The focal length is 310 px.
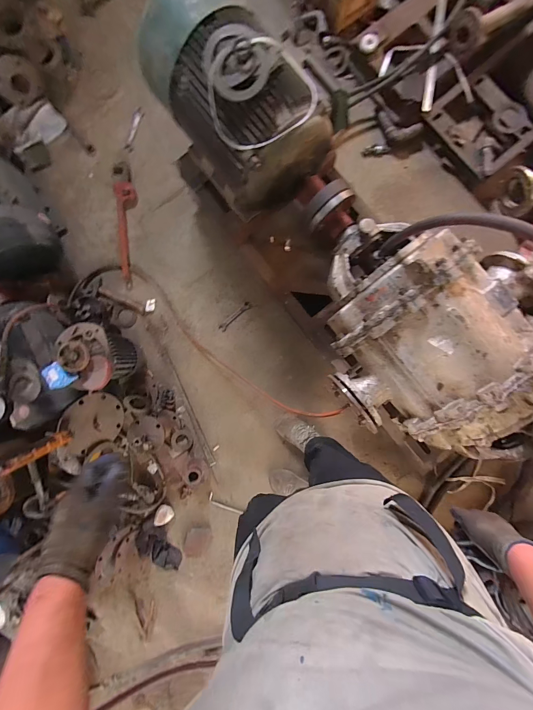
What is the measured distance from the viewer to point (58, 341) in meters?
1.13

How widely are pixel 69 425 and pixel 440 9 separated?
2.27 m

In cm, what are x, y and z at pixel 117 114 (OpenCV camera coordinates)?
(-72.0, -116.5, 148.6)

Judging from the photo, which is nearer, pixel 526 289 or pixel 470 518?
pixel 470 518

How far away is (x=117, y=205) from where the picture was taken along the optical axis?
1454 millimetres

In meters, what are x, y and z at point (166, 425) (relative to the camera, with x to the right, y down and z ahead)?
(-0.445, 0.315, 1.368)

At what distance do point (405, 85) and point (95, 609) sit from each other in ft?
8.50

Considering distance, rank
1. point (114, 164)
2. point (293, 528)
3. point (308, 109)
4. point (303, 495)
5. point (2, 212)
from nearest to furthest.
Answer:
point (293, 528), point (303, 495), point (308, 109), point (2, 212), point (114, 164)

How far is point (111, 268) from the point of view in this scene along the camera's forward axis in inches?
58.03

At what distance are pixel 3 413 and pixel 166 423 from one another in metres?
0.57

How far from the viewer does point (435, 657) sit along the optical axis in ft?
0.78

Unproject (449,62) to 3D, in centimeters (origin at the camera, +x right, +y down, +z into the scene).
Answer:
(76.3, -122.3, 128.4)

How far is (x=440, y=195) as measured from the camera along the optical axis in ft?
4.45

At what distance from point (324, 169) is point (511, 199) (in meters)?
0.81

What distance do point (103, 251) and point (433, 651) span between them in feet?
5.57

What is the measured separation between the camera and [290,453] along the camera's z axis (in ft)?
4.50

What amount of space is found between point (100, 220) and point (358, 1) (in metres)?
1.47

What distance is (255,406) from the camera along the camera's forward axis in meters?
1.39

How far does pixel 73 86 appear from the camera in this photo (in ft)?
4.83

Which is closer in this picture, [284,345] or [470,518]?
[470,518]

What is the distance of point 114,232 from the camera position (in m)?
1.48

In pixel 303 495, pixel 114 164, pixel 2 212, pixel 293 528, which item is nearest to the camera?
pixel 293 528

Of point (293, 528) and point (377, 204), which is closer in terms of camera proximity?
point (293, 528)
